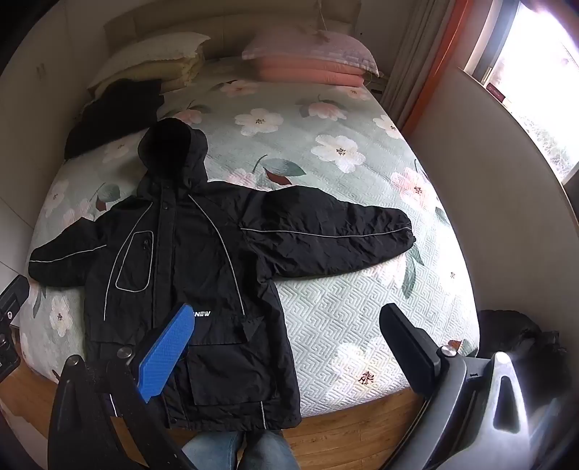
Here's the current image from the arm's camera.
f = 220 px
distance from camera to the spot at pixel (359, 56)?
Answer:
32.6 inches
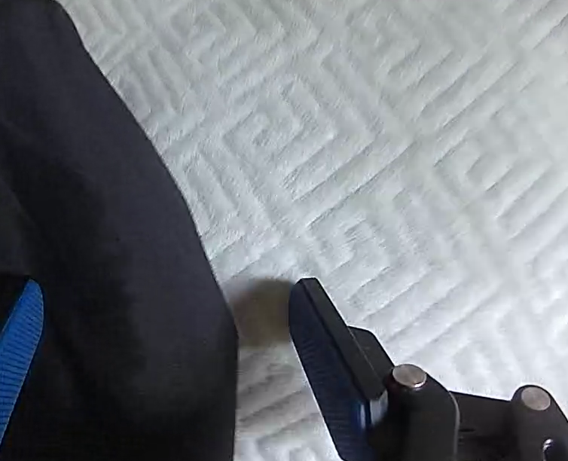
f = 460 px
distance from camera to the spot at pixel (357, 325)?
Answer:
4.8 inches
